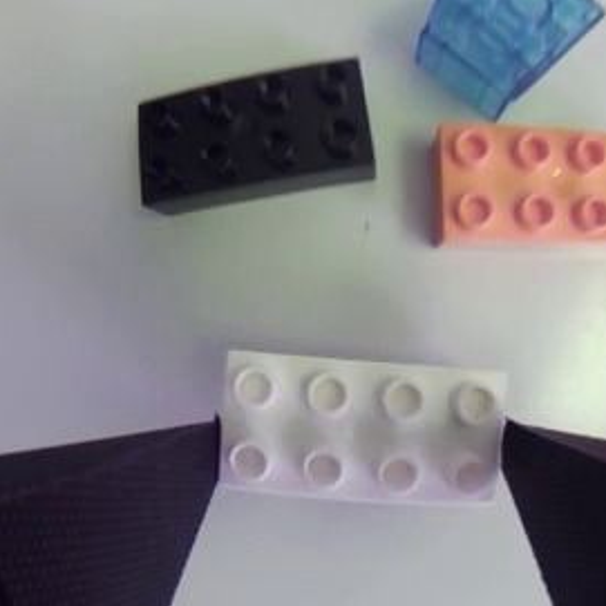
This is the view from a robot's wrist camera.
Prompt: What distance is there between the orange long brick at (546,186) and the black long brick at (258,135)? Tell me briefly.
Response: That's roughly 0.074 m.

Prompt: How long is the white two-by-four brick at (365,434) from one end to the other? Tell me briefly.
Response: Somewhere around 0.063 m.

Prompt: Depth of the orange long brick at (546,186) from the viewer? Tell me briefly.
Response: About 0.121 m.

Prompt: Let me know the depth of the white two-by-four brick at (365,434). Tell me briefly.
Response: Close to 0.110 m.

